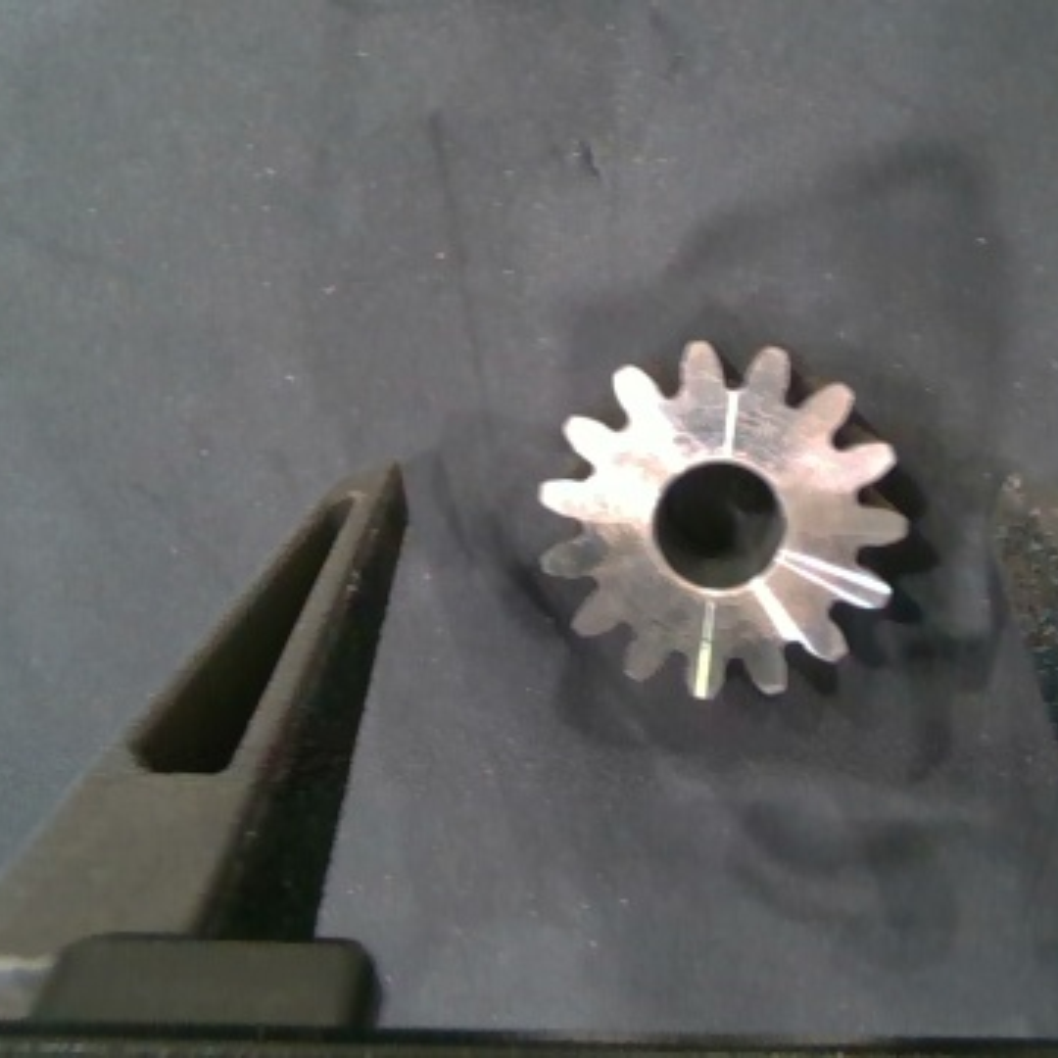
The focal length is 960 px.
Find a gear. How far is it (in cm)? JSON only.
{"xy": [727, 524], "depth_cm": 12.5}
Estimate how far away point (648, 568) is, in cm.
11.8
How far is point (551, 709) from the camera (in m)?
0.144
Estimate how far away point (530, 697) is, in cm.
14.4
